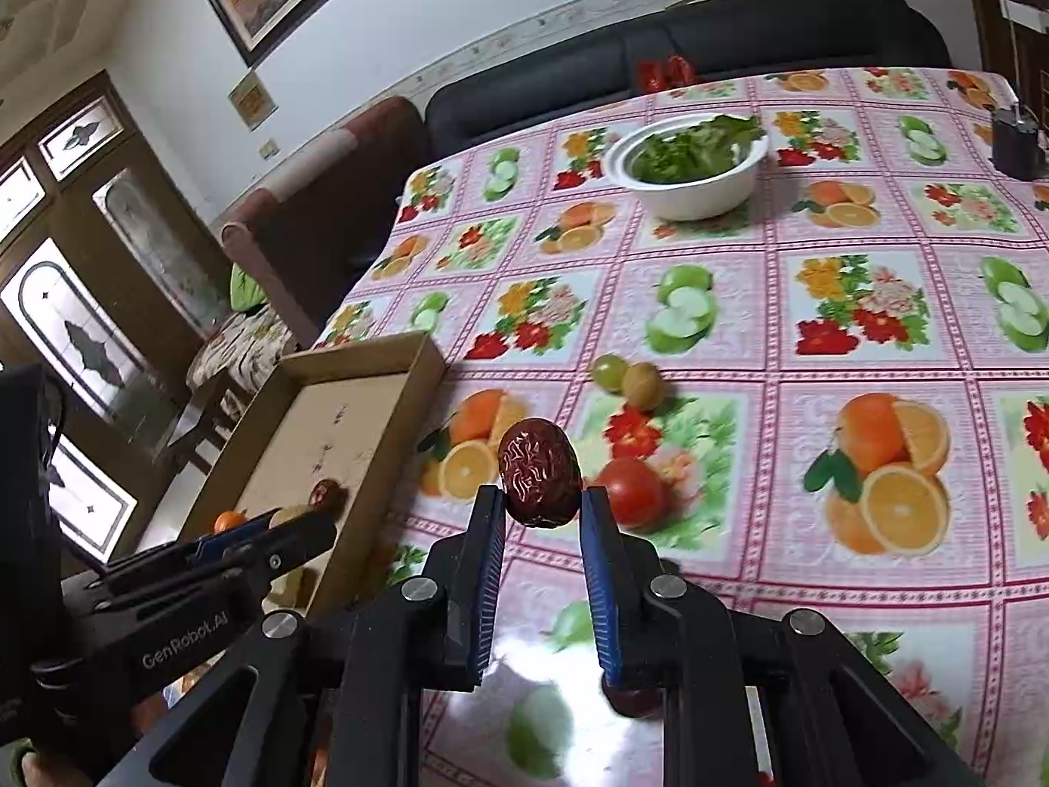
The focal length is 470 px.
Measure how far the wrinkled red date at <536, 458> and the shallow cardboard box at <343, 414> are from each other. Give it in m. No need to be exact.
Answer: 0.30 m
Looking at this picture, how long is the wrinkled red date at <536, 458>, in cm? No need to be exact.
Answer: 3 cm
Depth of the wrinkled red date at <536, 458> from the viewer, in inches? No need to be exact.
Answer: 5 in
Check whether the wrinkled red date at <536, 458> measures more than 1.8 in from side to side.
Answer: no
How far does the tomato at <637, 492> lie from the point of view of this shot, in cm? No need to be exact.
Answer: 20 cm
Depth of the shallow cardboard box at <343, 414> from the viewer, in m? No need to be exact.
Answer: 0.37 m
